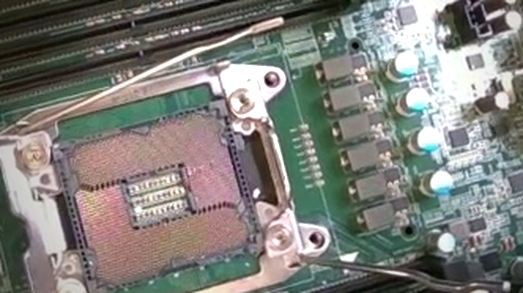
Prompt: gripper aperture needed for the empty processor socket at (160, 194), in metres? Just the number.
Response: 0.065

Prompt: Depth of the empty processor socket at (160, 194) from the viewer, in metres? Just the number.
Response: 0.205

